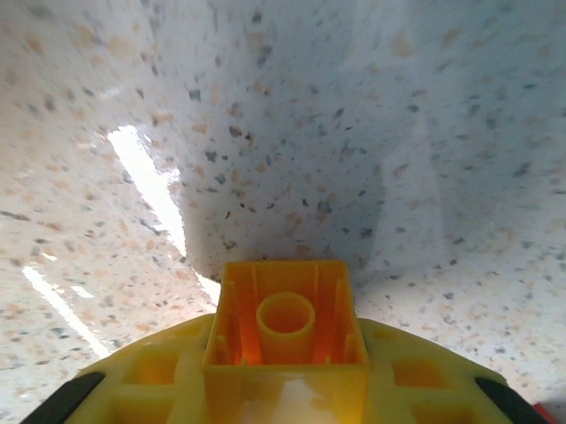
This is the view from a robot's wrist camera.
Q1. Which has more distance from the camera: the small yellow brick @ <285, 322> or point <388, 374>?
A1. The small yellow brick @ <285, 322>

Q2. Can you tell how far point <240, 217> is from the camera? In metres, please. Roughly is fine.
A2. 0.09 metres

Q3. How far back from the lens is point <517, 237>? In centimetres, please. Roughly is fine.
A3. 9 centimetres

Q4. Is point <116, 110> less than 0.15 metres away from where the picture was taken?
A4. Yes

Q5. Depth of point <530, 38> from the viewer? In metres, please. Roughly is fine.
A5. 0.07 metres

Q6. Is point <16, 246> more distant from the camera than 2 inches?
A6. Yes

